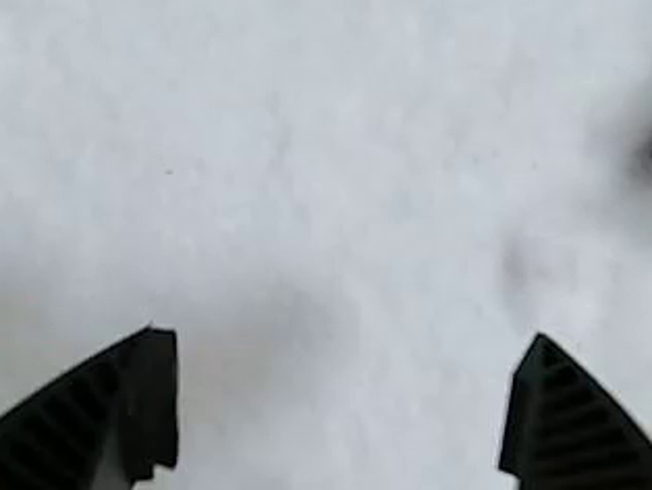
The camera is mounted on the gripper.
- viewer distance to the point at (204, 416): 6.3 inches
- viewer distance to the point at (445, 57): 7.0 inches
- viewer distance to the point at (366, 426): 6.3 inches
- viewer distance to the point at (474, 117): 6.9 inches
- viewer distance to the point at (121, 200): 6.6 inches
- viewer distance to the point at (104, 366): 4.7 inches
